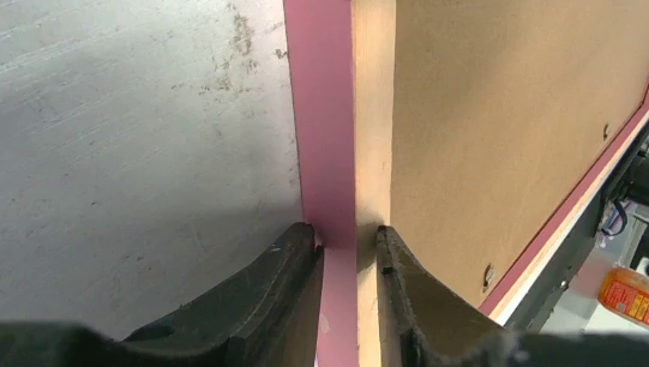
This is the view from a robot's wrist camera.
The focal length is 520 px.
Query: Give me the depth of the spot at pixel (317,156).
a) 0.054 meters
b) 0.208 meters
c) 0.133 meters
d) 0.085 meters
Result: c
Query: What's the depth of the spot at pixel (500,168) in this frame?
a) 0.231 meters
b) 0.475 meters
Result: a
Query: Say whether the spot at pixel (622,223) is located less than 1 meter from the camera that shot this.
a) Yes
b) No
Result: a
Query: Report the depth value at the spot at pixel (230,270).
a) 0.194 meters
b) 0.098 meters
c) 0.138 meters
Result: c
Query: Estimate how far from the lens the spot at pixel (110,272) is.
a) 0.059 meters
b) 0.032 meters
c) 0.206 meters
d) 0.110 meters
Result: d
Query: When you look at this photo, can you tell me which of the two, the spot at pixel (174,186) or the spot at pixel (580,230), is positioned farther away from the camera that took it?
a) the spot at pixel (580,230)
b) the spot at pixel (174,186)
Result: a
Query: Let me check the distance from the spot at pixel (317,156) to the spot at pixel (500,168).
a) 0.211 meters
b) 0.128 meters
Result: b
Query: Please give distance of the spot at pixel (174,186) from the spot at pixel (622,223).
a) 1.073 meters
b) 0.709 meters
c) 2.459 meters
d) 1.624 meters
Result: b
